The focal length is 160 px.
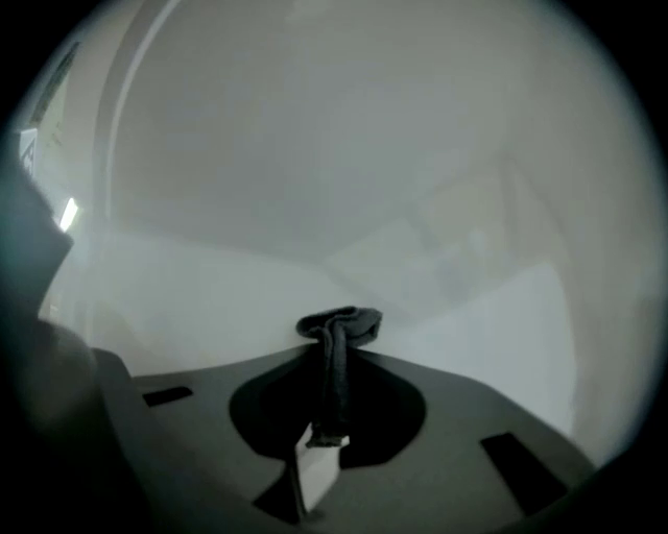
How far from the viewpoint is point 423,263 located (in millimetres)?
111

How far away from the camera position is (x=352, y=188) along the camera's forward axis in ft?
0.417

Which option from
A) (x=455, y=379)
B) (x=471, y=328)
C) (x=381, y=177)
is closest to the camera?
(x=455, y=379)

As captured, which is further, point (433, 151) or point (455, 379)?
point (433, 151)

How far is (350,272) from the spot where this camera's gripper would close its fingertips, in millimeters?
59

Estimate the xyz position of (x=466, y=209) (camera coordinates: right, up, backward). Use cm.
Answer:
(10.2, 4.4, -9.8)

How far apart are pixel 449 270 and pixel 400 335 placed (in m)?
0.063

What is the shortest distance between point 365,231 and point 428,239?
52 millimetres

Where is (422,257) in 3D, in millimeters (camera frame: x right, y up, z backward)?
(67, 6, -112)

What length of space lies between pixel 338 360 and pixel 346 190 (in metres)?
0.129

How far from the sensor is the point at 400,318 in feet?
0.379

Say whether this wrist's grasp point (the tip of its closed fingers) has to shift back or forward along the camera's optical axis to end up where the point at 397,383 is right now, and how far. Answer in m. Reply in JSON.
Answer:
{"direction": "back", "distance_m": 0.053}

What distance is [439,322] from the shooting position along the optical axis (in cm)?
10.2

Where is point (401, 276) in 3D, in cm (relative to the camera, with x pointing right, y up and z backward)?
(5.2, -0.9, -11.8)

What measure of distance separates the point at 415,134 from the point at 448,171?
44mm

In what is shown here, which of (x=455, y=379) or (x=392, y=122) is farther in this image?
(x=392, y=122)

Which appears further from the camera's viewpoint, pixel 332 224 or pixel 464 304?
pixel 332 224

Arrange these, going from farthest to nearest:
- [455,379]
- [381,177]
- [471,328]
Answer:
[381,177], [471,328], [455,379]

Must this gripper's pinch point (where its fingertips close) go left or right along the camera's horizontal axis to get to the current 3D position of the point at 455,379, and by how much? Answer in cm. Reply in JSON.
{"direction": "right", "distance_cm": 5.9}

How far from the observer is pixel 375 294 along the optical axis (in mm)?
125

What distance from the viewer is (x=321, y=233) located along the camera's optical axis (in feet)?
0.463

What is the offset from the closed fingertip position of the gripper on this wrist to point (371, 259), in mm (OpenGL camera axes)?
(37, 58, -24)

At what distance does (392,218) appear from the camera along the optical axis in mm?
124

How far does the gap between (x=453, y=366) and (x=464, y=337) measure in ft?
0.080

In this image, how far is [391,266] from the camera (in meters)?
0.122

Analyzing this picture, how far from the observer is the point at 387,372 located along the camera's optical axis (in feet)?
0.198

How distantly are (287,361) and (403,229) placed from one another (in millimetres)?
122
